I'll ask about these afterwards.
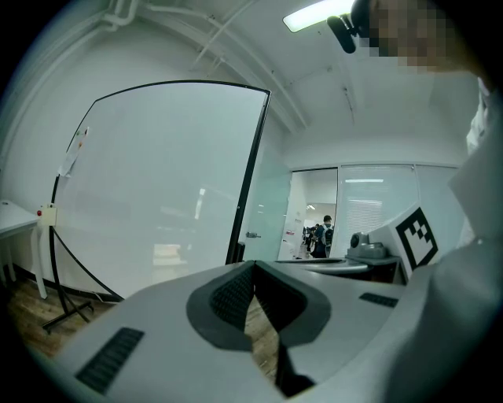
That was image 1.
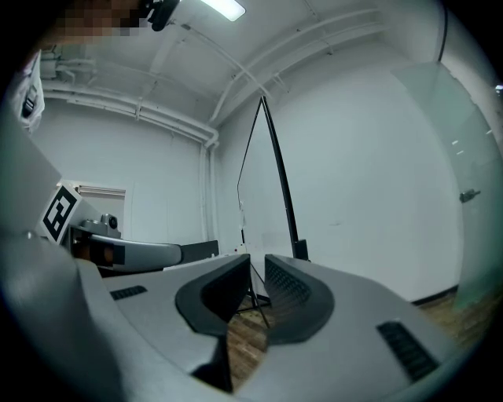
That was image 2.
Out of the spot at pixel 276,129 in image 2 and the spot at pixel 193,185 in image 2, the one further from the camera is the spot at pixel 193,185 in image 2.
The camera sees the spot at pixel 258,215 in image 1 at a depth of 1.56 m.
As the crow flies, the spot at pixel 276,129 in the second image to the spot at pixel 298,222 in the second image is 1.20 m.
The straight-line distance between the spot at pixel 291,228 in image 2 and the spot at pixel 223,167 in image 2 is 2.09 m.
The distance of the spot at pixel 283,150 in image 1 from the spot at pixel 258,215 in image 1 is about 1.49 m.
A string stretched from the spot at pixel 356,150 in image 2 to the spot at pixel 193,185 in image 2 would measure 2.07 m.
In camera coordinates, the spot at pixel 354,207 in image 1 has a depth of 1.34 m.
